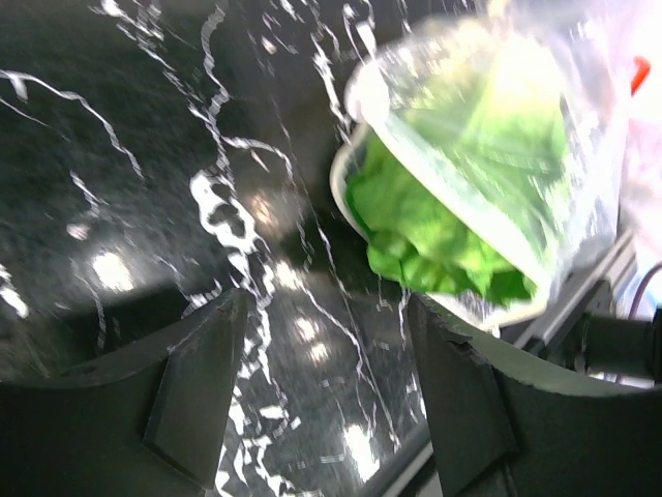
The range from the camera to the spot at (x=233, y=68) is 20.4 cm.
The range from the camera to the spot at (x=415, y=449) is 27.6 cm.
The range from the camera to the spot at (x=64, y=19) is 16.0 cm.
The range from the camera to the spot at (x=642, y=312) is 58.0 cm.
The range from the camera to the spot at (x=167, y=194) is 18.1 cm.
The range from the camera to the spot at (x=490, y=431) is 7.3 cm.
